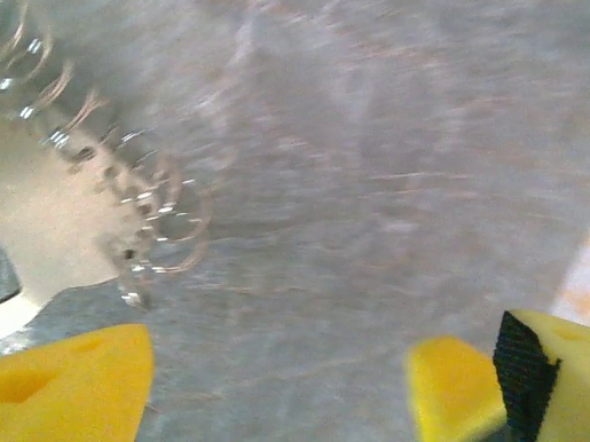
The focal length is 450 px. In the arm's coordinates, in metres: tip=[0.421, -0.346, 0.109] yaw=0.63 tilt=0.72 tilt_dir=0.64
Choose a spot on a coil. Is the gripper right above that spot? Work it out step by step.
Coil: pixel (6, 44)
Spot straight below the gripper: (150, 185)
Gap right in the picture ≈ -0.029 m
Gap up in the picture ≈ 0.052 m
Picture right, in the arm's axes = (cos(yaw), sin(yaw)) = (cos(0.63), sin(0.63)) = (0.808, 0.589)
Picture up, in the arm's axes = (-sin(yaw), cos(yaw)) = (-0.589, 0.808)
Move = gap right × picture right + gap up × picture up = -0.029 × (0.808, 0.589) + 0.052 × (-0.589, 0.808) = (-0.054, 0.025) m
New position = tip + move = (0.421, -0.346) + (-0.054, 0.025) = (0.367, -0.321) m
Distance to move = √((-0.054)² + 0.025²) = 0.060 m
Lined up (within 0.02 m)? 0.060 ≥ 0.02, so no
